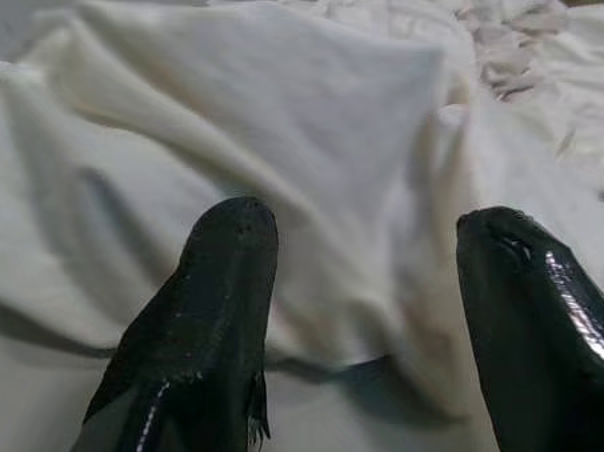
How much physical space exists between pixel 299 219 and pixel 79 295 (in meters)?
0.065

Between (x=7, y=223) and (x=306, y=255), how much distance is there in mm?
87

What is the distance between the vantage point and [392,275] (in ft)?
0.513

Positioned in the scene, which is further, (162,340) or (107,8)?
(107,8)

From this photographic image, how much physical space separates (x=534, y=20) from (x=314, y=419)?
0.521 metres

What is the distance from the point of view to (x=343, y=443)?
0.163 metres

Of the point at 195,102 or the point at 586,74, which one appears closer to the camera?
the point at 195,102

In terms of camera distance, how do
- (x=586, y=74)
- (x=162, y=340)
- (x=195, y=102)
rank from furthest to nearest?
(x=586, y=74) → (x=195, y=102) → (x=162, y=340)

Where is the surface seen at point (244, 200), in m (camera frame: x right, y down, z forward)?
(-0.010, -0.005, 0.095)

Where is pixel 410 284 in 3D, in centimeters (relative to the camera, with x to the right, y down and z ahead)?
(3.2, 1.7, 15.7)

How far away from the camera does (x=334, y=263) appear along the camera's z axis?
147mm

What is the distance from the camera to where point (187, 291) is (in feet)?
0.231

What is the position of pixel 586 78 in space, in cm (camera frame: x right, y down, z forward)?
(27.3, -14.2, 49.2)

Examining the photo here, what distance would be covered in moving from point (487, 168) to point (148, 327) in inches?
4.94

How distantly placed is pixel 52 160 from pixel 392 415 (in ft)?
0.416

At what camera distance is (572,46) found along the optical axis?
0.532 metres

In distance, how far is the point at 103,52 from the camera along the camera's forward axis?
14.8cm

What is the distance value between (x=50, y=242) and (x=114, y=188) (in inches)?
1.20

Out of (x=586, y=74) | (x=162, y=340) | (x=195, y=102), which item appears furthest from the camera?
(x=586, y=74)

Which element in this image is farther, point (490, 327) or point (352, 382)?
point (352, 382)

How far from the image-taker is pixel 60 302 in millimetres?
154

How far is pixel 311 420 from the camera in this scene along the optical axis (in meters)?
0.167

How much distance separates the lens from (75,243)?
14.7cm
